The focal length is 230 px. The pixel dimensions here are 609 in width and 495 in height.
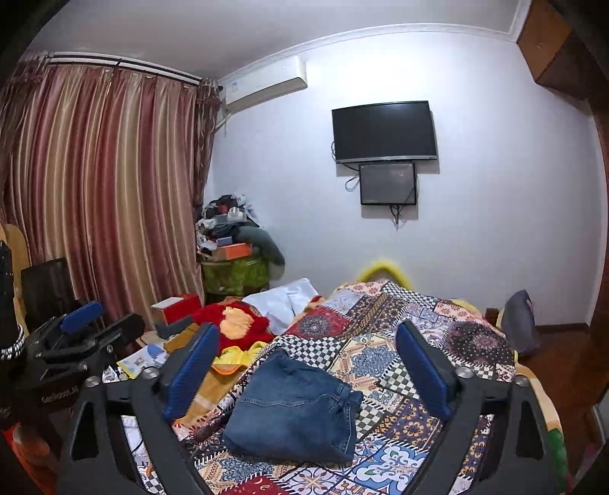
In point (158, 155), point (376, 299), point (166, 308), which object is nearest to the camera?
point (376, 299)

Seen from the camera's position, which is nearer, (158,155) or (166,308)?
(166,308)

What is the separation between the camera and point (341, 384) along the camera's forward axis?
1.373 ft

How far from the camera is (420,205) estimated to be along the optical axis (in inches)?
57.29

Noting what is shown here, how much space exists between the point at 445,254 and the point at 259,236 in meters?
1.42

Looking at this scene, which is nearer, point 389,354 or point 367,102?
point 389,354

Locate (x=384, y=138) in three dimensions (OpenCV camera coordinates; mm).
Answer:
(532, -807, 1400)

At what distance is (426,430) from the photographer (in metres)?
0.31

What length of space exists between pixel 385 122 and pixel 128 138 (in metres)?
1.94

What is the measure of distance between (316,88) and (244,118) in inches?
30.10

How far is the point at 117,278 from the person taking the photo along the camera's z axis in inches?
49.52

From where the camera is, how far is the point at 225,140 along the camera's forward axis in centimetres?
207.5

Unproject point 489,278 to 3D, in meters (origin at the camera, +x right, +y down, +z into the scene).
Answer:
(1.316, 0.165, 1.305)

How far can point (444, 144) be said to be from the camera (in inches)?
49.94

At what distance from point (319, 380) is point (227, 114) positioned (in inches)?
96.96

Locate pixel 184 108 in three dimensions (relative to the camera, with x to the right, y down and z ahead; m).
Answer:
(-1.186, -1.424, 1.710)

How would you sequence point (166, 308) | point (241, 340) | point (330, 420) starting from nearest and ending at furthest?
point (330, 420)
point (241, 340)
point (166, 308)

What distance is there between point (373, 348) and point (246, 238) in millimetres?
1412

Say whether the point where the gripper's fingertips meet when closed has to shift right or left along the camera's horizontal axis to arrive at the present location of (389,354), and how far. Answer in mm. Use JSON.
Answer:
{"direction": "right", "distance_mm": 218}

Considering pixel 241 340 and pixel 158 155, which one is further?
pixel 158 155

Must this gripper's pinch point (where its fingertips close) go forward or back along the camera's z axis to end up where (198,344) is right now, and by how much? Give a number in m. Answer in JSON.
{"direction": "back", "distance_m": 0.039}

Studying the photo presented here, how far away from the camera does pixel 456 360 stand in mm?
494

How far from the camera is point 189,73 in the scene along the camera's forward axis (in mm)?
1621

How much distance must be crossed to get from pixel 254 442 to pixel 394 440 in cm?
25.2

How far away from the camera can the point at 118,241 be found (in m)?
1.26

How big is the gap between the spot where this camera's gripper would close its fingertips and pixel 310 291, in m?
1.07

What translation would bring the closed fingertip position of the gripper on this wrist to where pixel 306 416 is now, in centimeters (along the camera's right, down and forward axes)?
(-0.1, 24.1, 20.7)
